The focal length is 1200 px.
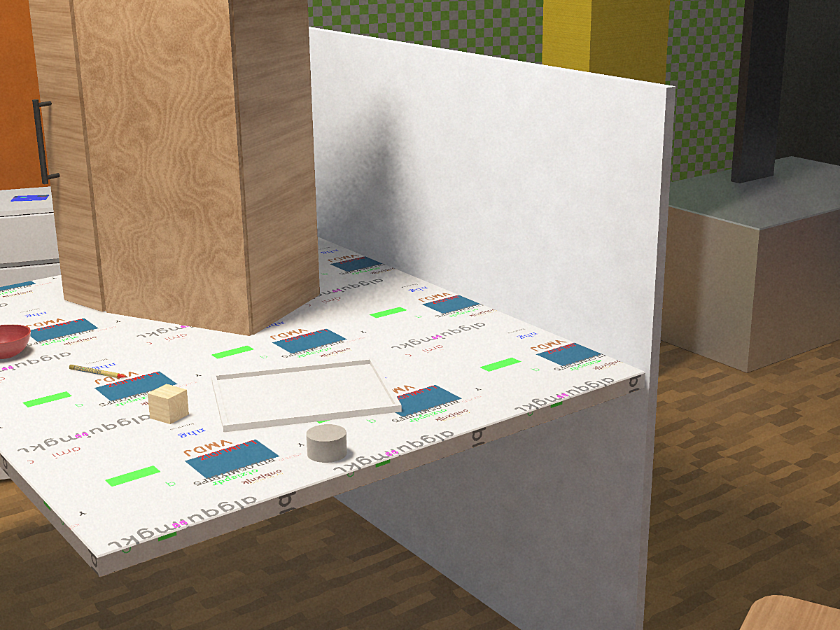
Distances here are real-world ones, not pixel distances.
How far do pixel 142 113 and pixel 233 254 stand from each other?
28.5cm

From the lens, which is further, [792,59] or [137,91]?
[792,59]

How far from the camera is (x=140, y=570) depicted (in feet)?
8.519

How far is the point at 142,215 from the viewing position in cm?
212.8

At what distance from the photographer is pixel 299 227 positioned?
221.2 cm

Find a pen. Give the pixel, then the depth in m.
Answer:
(96, 371), 1.950 m

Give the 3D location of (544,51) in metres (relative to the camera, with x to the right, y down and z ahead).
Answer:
(0.329, -0.694, 3.167)

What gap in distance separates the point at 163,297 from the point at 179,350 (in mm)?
156

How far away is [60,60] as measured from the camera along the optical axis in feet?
6.896

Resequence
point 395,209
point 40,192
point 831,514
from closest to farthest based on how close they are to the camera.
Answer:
point 395,209
point 831,514
point 40,192

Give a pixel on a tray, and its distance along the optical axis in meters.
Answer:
(302, 394), 1.861 meters

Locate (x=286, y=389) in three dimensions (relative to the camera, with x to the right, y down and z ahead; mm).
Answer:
(-208, 117, 1880)

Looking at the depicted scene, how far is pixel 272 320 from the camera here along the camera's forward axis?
2.169 metres

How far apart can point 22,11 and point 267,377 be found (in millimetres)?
2265

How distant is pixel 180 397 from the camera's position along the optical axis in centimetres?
177.9

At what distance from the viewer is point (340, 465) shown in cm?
164.1

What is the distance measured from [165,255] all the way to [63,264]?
25.9 cm

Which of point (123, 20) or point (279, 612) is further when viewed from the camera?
point (279, 612)

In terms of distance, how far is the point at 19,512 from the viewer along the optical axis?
2.843 meters
